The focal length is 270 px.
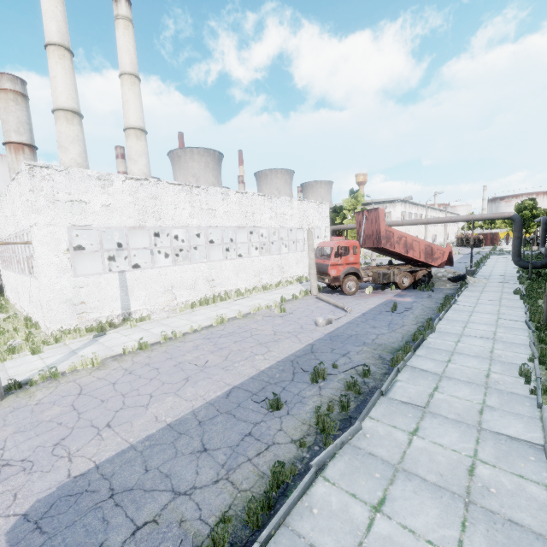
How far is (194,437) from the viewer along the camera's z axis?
582 centimetres

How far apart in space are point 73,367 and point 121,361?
147cm

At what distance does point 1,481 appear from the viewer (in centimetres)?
493

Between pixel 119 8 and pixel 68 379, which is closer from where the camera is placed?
pixel 68 379

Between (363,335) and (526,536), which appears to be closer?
(526,536)

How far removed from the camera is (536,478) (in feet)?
14.7

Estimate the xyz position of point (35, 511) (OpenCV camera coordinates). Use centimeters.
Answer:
(-377, 377, 433)

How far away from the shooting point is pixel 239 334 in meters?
12.1

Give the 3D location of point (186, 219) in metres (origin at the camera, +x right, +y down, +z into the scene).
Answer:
(-5.68, -3.55, 17.91)

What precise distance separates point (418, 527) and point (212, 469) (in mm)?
3332

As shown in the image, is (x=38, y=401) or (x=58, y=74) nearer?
(x=38, y=401)

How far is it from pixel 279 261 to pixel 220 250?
22.5 feet

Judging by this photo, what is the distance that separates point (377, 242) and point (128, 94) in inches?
1345

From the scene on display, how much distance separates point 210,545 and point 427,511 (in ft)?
10.3

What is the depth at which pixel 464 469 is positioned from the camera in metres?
4.70

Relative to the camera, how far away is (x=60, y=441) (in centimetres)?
589

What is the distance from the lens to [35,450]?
18.5 ft

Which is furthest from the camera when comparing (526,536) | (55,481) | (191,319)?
(191,319)

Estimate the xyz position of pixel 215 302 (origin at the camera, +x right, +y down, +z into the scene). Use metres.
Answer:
(-3.91, 1.94, 18.55)

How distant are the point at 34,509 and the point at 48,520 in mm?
422

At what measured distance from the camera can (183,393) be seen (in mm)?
7535

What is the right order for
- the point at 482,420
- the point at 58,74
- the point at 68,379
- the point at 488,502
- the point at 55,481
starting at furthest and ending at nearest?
the point at 58,74 → the point at 68,379 → the point at 482,420 → the point at 55,481 → the point at 488,502

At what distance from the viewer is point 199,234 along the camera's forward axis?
1565 inches
